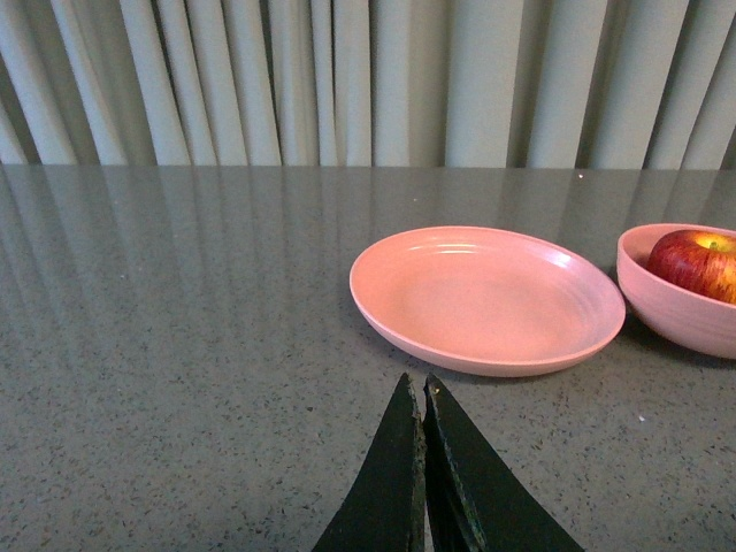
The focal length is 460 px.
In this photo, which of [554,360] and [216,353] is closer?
[554,360]

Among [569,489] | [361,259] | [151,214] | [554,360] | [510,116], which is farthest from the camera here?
[510,116]

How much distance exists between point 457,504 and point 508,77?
693 mm

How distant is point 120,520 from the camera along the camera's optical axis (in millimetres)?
202

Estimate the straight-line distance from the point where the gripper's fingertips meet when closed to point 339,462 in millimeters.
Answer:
147

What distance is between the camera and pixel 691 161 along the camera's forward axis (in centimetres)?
70.9

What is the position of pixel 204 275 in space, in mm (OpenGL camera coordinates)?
(-144, 6, -403)

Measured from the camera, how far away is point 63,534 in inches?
7.75

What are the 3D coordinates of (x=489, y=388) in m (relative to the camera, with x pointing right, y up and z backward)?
(0.073, -0.064, -0.277)

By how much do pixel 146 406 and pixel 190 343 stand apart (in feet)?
0.203

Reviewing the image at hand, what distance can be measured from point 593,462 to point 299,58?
0.610 meters

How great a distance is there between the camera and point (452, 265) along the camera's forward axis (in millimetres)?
403

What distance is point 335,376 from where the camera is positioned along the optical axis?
286 millimetres

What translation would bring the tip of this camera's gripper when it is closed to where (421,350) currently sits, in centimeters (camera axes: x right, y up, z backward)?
(2.2, -1.8, -16.4)

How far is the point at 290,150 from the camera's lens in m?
0.708

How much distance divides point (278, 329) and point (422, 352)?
0.115 metres

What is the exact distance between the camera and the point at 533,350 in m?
0.303

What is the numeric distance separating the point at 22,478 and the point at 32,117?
2.179 ft

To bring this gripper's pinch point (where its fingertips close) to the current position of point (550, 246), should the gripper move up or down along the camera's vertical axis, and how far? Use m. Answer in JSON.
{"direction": "up", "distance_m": 0.052}

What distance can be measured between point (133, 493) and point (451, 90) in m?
0.651

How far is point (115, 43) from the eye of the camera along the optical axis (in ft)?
2.127

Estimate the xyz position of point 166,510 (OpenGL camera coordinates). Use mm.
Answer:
(-91, -103, -206)

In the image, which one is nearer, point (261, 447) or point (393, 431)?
point (393, 431)

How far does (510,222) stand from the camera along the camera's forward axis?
52.6cm

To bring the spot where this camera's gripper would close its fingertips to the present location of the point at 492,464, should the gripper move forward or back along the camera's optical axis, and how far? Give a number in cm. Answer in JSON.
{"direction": "back", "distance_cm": 3.0}

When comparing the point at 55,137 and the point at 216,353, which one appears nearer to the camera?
the point at 216,353

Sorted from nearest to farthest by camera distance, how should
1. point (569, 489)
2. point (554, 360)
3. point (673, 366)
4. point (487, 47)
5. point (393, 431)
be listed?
point (393, 431), point (569, 489), point (554, 360), point (673, 366), point (487, 47)
